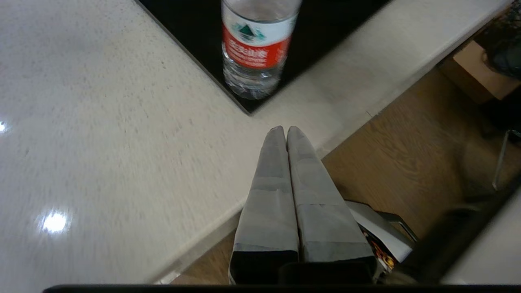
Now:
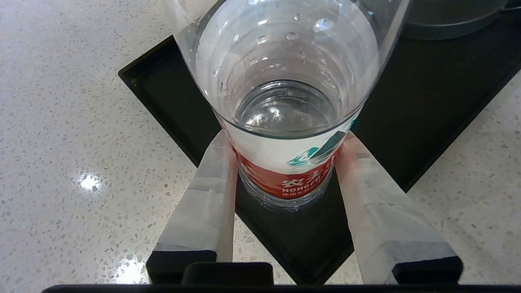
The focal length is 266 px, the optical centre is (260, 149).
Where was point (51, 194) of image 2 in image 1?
[61, 67]
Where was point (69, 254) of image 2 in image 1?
[85, 106]
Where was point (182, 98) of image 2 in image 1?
[167, 13]
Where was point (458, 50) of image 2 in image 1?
[346, 13]
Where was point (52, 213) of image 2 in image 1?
[65, 80]
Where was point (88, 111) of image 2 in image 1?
[83, 11]
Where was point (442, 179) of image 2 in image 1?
[325, 81]
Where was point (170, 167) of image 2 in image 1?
[159, 59]
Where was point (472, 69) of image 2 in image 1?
[351, 26]
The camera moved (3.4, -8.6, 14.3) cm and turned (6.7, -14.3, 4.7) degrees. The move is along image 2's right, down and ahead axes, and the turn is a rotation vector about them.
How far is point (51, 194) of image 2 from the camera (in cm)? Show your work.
Match in image 1: (61, 67)
Lens distortion: small
Corrected for the turn = (61, 67) rotated by (-6.7, 14.3, -4.7) degrees = (149, 120)
Disparity in x = 149 - 51 = 98 px
Pixels from centre = 149 - 260 = -111 px
Depth = (focal length × move right - pixels from centre × move ahead) / disparity = (266 × 3.4 - (-111) × 14.3) / 98 = (904.4 - (-1587.3)) / 98 = 2491.7 / 98 = 25.4 cm
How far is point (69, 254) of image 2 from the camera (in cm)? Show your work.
Match in image 1: (85, 106)
Lens distortion: small
Corrected for the turn = (85, 106) rotated by (-6.7, 14.3, -4.7) degrees = (168, 151)
Disparity in y = 151 - 254 = -103 px
Pixels from centre = 151 - 149 = 2 px
Depth = (focal length × move down - pixels from centre × move ahead) / disparity = (266 × (-8.6) - 2 × 14.3) / (-103) = (-2287.6 - 28.6) / (-103) = -2316.2 / (-103) = 22.5 cm
